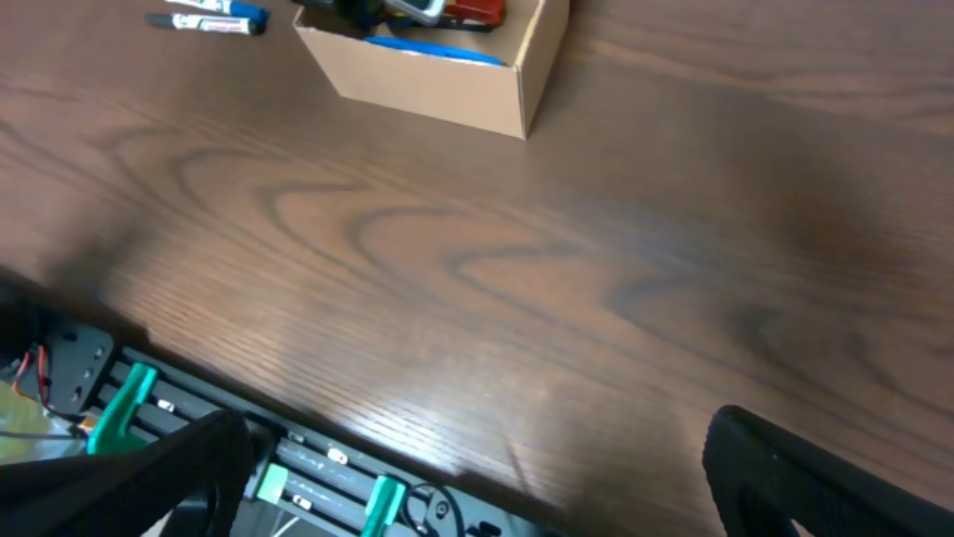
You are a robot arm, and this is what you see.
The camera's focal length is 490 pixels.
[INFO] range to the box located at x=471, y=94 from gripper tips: 34.2 cm.
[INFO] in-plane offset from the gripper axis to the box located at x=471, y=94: Left 0.3 cm, up 3.5 cm.
